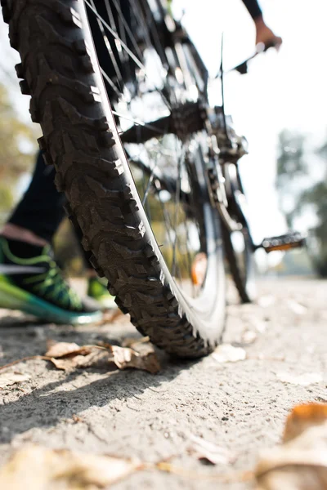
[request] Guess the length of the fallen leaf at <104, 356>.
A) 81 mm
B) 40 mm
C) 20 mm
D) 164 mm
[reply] D
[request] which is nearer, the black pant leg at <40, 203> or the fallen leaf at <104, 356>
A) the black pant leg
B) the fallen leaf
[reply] B
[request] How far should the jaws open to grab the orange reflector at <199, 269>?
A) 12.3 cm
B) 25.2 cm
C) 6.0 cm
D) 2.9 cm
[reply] D
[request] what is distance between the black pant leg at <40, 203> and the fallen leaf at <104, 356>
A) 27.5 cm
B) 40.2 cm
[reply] B
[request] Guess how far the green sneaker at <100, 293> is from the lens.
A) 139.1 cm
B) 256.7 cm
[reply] A
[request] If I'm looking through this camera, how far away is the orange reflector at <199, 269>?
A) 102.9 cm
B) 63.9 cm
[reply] A
